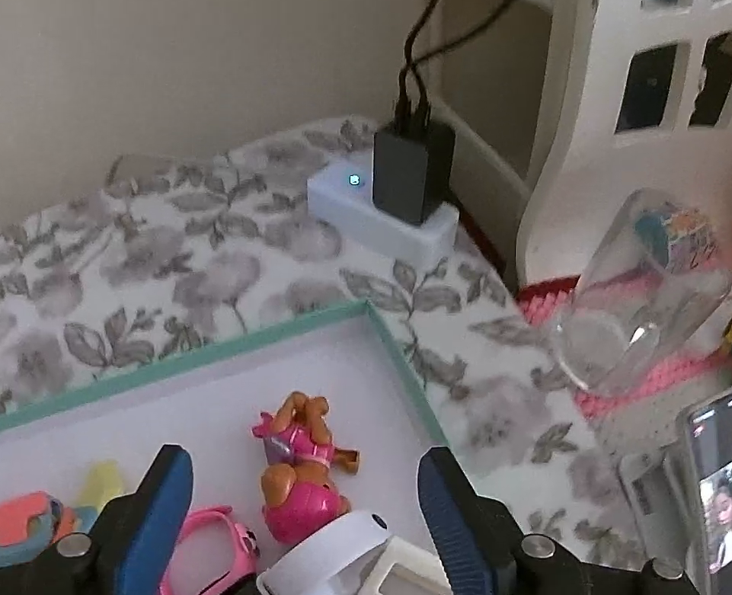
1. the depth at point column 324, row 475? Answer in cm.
20.8 cm.
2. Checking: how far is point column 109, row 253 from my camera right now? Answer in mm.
351 mm.
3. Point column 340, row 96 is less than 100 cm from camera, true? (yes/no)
Yes.
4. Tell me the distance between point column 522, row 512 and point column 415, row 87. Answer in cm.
45.9 cm.
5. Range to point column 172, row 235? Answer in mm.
362 mm.
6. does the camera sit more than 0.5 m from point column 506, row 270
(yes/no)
No.
